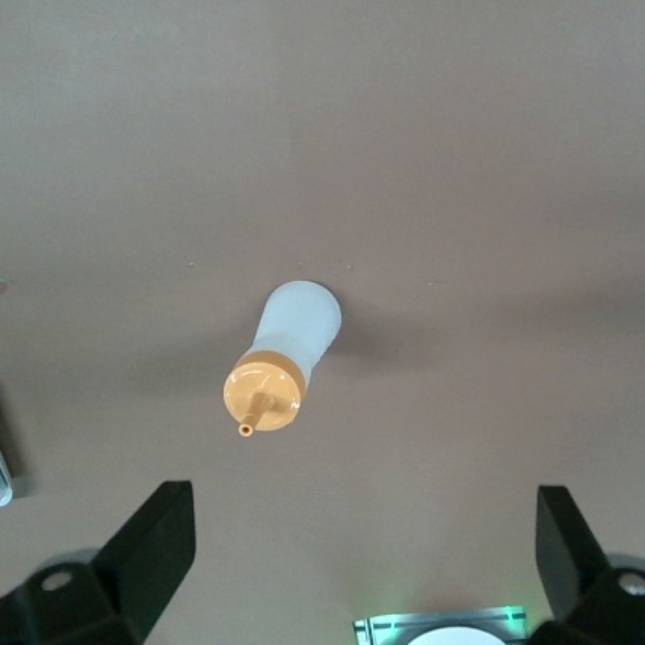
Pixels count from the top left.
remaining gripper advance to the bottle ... 22.7 centimetres.
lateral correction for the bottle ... Left.
